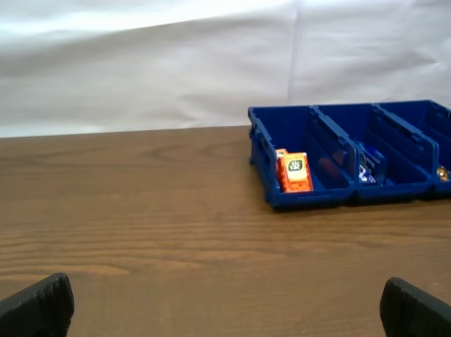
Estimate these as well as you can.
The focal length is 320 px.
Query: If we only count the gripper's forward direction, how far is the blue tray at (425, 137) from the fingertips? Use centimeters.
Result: ~31.4 cm
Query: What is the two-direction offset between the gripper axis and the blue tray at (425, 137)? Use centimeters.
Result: 23.1 cm right, then 5.4 cm down
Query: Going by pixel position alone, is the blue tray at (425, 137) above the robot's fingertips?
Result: yes
